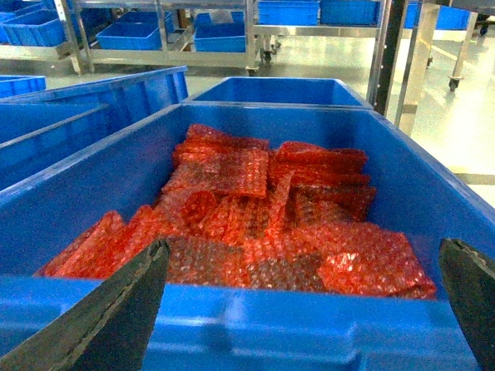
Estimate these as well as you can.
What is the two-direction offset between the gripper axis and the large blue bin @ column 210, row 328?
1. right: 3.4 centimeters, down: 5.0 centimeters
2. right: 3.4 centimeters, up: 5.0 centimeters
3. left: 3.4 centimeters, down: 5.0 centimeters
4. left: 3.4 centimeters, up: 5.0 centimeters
3
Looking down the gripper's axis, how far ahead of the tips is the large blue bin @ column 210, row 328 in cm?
1.0 centimeters
